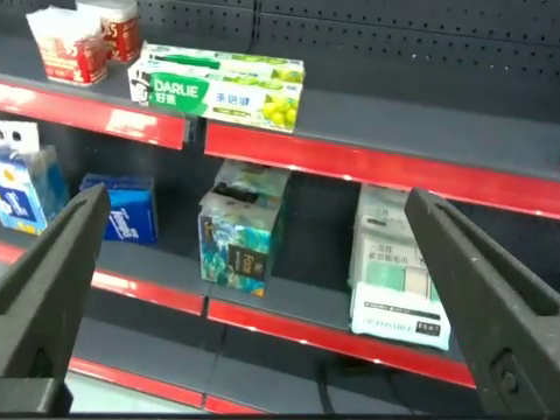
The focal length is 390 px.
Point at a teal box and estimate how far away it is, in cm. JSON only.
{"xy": [20, 176], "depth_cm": 75.7}
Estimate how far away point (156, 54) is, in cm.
52.2
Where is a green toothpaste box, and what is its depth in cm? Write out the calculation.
Position in the image: (259, 65)
Edges: (143, 52), (303, 72)
Size in pixels = sqrt((303 - 143)**2 + (72 - 52)**2) = 161 px
Actual size ~ 22.0 cm
Distance = focal length * actual size / size in pixels = 390 * 22.0 / 161 = 53.3 cm
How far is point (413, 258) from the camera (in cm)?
73.8
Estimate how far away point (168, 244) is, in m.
0.88
